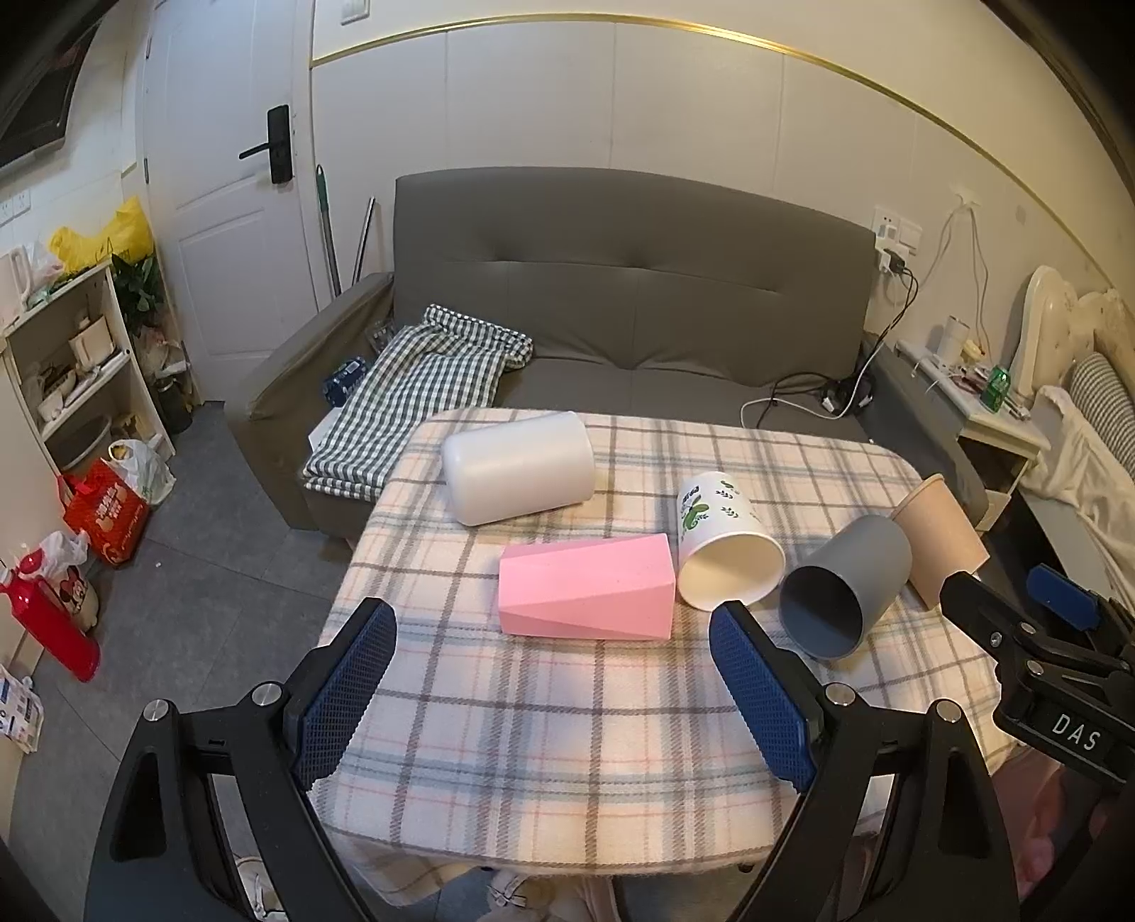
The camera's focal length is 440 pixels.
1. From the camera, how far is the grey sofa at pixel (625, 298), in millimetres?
887 millimetres.
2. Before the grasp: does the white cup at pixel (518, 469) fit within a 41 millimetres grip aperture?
No.
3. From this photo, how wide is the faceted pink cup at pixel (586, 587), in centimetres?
5.7 centimetres.
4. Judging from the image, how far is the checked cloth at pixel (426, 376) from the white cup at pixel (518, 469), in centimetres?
56.7 centimetres.
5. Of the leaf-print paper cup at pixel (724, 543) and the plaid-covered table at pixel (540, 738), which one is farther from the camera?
The leaf-print paper cup.
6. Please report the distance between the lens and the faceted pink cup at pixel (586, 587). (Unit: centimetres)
22.8 centimetres.
